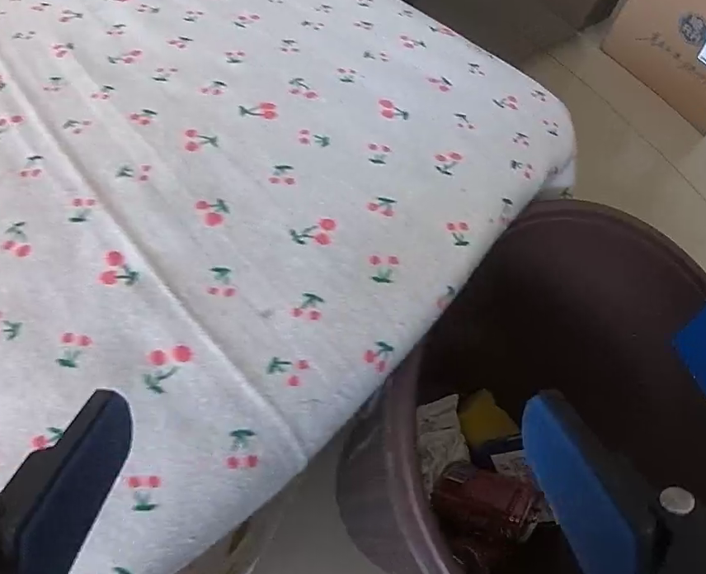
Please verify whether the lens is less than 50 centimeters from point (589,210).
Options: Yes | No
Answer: Yes
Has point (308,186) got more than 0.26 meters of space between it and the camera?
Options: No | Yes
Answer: No
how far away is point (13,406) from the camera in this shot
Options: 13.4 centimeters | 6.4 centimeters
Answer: 13.4 centimeters
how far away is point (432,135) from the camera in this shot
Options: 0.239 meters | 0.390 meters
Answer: 0.239 meters
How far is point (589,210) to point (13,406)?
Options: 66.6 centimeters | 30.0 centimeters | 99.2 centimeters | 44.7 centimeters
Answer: 30.0 centimeters
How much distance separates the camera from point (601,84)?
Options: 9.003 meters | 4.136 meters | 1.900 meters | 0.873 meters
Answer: 0.873 meters
